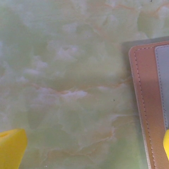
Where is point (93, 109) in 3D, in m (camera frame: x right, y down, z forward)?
(0.006, 0.018, 0.101)

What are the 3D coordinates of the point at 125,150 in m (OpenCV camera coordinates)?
(0.030, 0.049, 0.100)

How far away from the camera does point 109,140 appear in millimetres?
101

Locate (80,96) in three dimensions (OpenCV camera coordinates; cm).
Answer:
(-0.3, 0.9, 10.1)

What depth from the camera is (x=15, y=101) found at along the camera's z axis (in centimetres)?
10.2

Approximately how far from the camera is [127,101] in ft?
0.330

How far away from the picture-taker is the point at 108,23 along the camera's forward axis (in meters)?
0.102

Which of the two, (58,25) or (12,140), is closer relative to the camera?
(12,140)

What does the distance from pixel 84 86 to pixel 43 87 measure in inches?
1.16

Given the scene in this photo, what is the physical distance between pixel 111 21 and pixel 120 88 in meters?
0.050

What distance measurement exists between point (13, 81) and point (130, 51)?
87mm

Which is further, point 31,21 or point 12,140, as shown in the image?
point 31,21

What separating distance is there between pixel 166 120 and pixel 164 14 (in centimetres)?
8.0

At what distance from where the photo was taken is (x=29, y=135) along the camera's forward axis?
0.334 feet

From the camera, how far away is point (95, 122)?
0.101 meters

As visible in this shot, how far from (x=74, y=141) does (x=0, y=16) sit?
0.105 metres

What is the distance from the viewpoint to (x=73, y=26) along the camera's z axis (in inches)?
4.01

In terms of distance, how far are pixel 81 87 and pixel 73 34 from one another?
39 mm

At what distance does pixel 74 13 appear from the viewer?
0.334ft

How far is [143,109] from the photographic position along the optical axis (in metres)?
0.099
